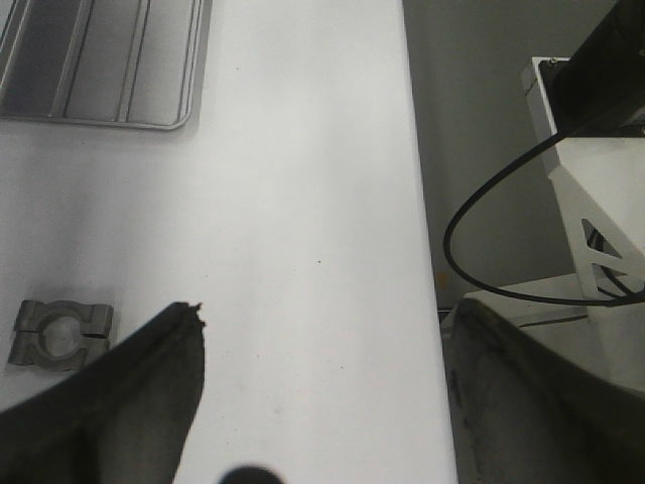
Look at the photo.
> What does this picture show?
A white tabletop with a grey clamp-like part with a round hole and a grey compartmented tray on it, seen between dark blurry gripper fingers, with a black cable and white equipment off to the right.
> What's the spatial distance between the spot at (595, 202) and the point at (395, 389)? No need to be exact. Don't use digits.
two hundred sixteen millimetres
> What's the distance from my viewpoint to the spot at (595, 202)? No need to be exact. Don't use digits.
three hundred eighty-six millimetres
> Not the pixel distance, the real one: how far is the point at (72, 384) from the point at (613, 194)? No need to be exact. Don't use digits.
four hundred fourteen millimetres
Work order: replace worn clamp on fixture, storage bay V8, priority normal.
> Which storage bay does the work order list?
Bay V8
> the depth at the point at (610, 442)? No need to be exact. Don't use digits.
sixty-three millimetres
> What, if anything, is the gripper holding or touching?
The gripper isn't holding anything.
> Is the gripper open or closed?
It is open
